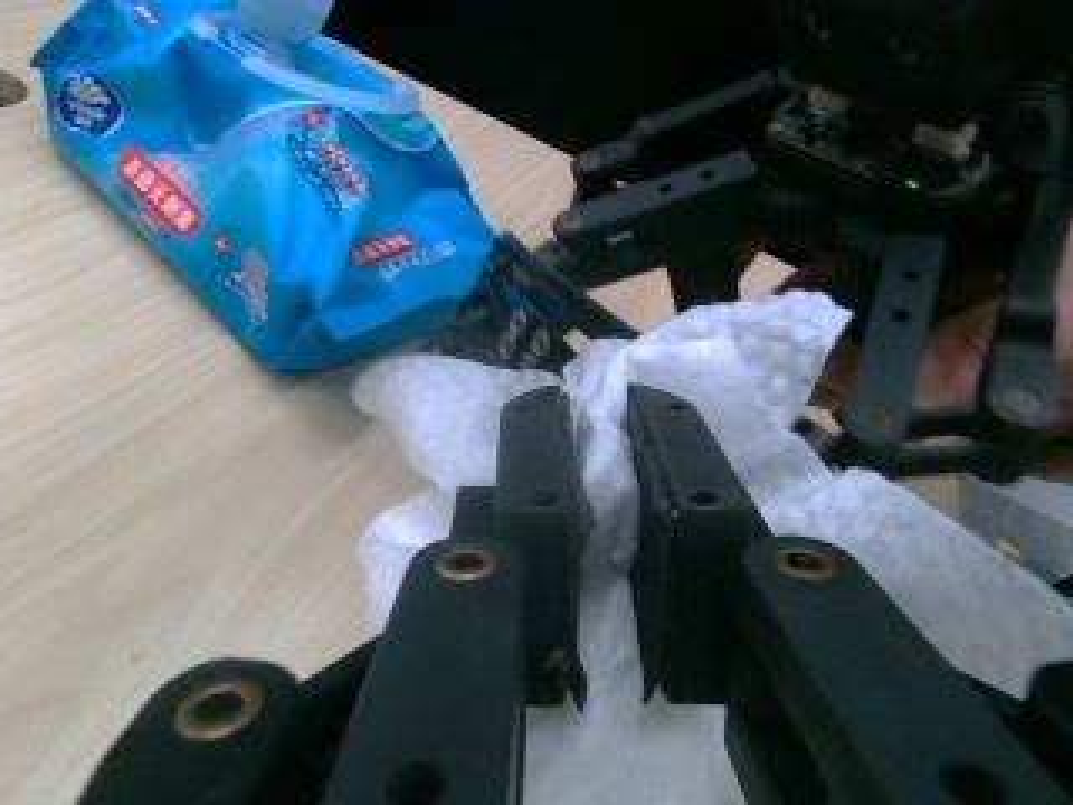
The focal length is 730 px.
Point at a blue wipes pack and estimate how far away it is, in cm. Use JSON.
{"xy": [263, 152], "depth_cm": 25.6}
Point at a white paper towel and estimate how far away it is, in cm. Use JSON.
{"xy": [732, 357], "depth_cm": 11.8}
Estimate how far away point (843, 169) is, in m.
0.154
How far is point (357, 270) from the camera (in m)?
0.255
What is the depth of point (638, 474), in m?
0.095
